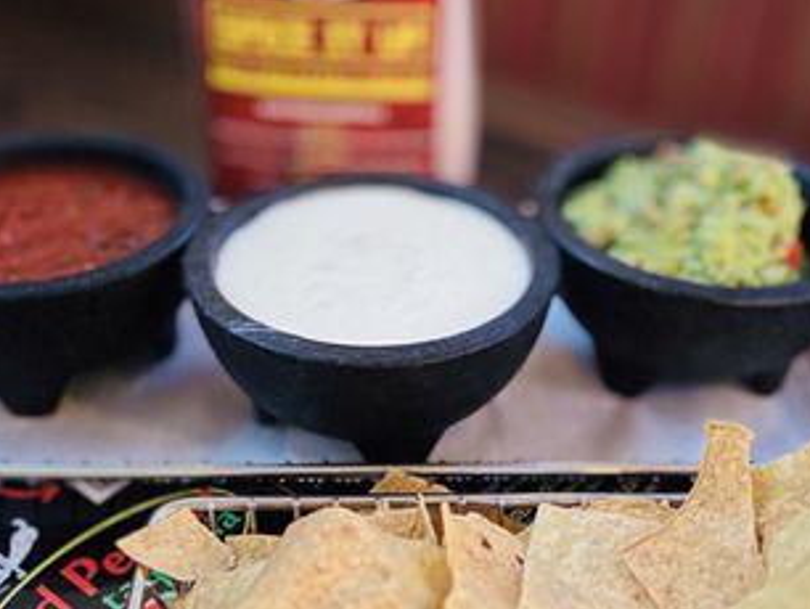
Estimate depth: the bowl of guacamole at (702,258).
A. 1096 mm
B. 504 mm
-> B. 504 mm
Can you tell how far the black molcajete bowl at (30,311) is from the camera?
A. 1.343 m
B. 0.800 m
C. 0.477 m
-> C. 0.477 m
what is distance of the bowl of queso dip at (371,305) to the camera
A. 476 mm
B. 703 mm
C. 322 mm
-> A. 476 mm
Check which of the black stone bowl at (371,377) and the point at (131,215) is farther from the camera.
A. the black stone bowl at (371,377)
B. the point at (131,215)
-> B. the point at (131,215)
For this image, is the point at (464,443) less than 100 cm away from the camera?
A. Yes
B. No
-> A. Yes
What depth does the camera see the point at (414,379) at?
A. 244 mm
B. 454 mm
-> B. 454 mm
